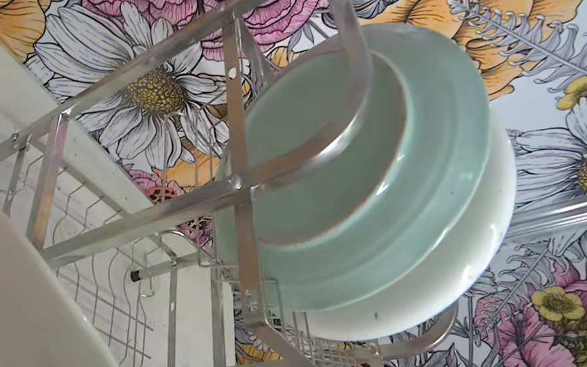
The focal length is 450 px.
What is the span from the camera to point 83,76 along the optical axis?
2.023ft

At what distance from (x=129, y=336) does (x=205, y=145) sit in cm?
31.7

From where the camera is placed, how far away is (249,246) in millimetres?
248

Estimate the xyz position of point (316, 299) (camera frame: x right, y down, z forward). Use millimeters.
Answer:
(10, 64, 283)

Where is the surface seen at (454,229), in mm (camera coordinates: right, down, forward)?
(86, 25, 304)

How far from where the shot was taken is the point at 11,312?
0.396 feet

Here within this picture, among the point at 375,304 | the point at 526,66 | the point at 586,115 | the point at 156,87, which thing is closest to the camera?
the point at 375,304

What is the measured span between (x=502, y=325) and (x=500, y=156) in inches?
26.53

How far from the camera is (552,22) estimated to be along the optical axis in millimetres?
703

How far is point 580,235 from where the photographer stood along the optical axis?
0.958 metres

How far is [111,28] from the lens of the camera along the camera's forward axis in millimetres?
575

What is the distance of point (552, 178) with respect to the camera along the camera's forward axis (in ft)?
3.025

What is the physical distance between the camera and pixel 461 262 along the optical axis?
0.981ft

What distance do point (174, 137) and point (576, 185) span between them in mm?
685

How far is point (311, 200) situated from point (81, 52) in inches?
18.34

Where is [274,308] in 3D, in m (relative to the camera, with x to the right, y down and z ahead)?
(-0.015, 0.075, 0.297)

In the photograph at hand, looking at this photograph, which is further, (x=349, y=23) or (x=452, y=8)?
(x=452, y=8)

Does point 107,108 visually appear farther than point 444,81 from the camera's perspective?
Yes

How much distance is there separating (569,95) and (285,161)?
66.6cm

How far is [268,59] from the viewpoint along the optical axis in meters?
0.658

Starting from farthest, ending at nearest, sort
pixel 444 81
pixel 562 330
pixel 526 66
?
pixel 562 330 > pixel 526 66 > pixel 444 81

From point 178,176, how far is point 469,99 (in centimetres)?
59.9

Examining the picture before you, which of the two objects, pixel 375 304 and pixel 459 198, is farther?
pixel 375 304
